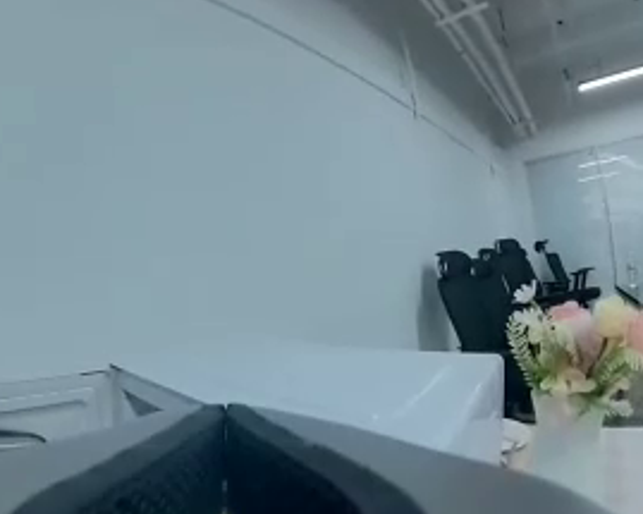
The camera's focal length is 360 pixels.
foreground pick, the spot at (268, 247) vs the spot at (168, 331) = spot at (168, 331)
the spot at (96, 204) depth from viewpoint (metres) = 0.74
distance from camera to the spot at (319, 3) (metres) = 1.69
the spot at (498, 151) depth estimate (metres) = 5.04
